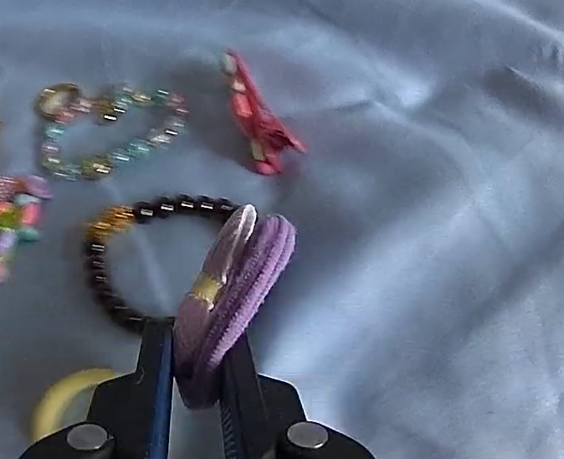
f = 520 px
the surface at (360, 116) camera depth (cm) = 20
camera-to-surface at (134, 250) distance (cm) = 18
less depth (the surface at (63, 404) vs the surface at (344, 213)) = surface at (63, 404)
spatial distance the surface at (211, 208) to the surface at (63, 404) (cm) = 8
camera depth of the surface at (211, 208) (cm) = 18
d(the surface at (360, 116), the surface at (134, 250)) (cm) = 10
